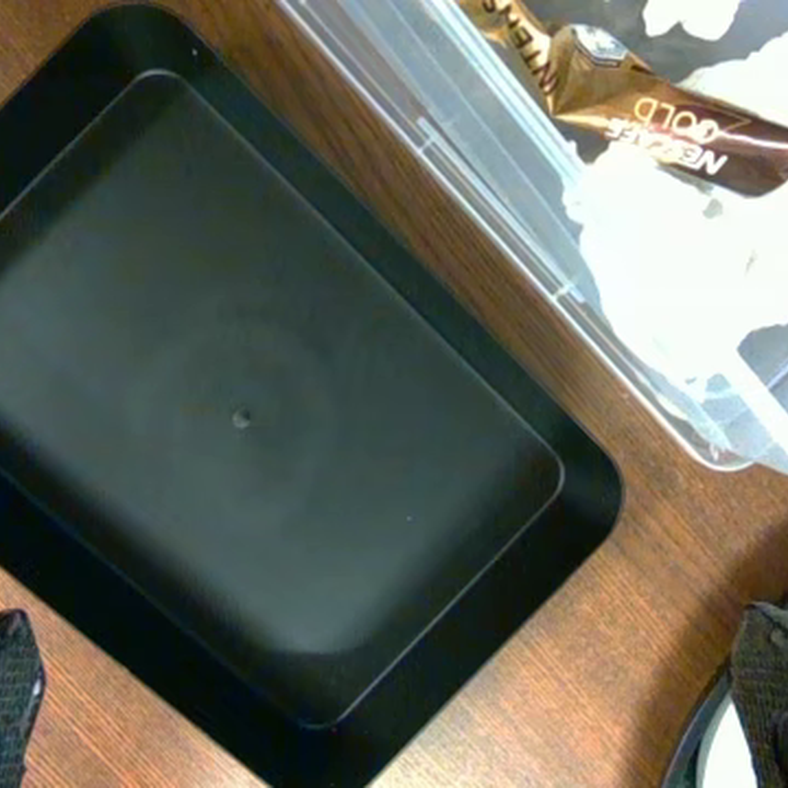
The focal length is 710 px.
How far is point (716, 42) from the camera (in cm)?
30.2
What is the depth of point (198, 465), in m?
0.299
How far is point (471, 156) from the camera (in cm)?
29.2
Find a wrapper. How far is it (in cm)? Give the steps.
Position in the image: (666, 121)
Edge pixels: (606, 137), (644, 63)
Size in pixels = sqrt((644 - 606)^2 + (137 - 63)^2) = 83 px
Physical size: about 3.1 cm
Distance = focal length * physical size / size in pixels = 710 * 3.1 / 83 = 26.5 cm
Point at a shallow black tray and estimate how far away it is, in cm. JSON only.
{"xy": [237, 416], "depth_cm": 29.9}
